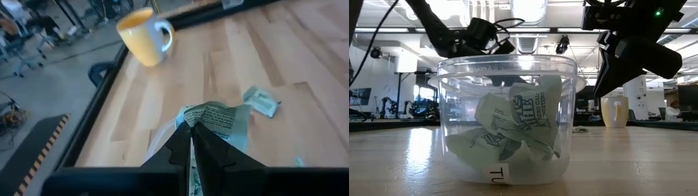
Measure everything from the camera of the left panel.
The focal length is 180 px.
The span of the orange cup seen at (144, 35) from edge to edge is 11.6 cm.
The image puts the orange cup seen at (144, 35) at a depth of 34.7 cm.
